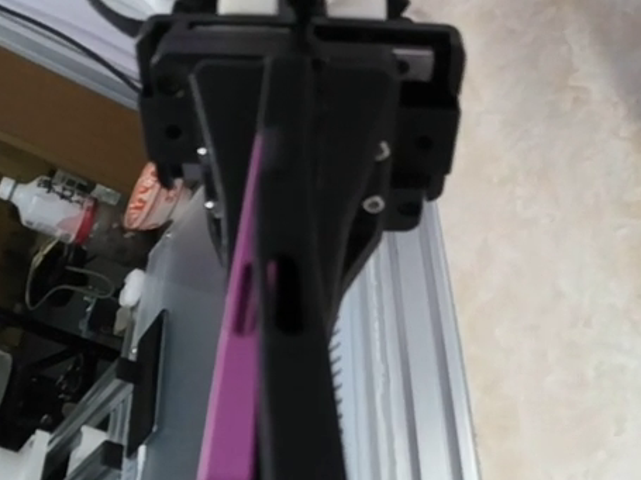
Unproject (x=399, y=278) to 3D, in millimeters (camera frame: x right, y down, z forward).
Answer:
(51, 24, 459)

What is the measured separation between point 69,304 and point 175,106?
3.603 m

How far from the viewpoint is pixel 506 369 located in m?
0.348

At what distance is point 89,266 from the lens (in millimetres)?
3444

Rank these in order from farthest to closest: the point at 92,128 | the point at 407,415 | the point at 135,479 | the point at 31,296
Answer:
the point at 31,296 → the point at 92,128 → the point at 135,479 → the point at 407,415

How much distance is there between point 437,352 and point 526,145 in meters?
0.128

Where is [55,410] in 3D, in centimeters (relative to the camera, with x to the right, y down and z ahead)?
(-126.5, 81.9, 329.1)

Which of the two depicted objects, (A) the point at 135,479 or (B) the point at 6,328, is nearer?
(A) the point at 135,479

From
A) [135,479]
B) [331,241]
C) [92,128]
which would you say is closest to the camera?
[331,241]

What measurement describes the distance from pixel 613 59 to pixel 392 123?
228 mm

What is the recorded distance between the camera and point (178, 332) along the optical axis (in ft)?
2.524

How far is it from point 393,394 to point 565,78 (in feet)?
0.684

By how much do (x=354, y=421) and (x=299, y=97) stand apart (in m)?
0.309

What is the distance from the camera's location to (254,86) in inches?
7.34

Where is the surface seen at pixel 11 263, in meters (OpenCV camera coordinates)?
(-2.117, 0.173, 4.719)

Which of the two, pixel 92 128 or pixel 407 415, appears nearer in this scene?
pixel 407 415

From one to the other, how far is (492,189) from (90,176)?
4.630 feet

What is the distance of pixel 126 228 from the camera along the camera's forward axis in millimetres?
989

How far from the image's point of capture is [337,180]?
0.571ft

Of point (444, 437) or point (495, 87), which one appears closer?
point (444, 437)

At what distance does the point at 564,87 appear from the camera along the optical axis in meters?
0.390

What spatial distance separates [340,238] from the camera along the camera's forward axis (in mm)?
167

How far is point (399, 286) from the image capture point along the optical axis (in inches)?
17.93
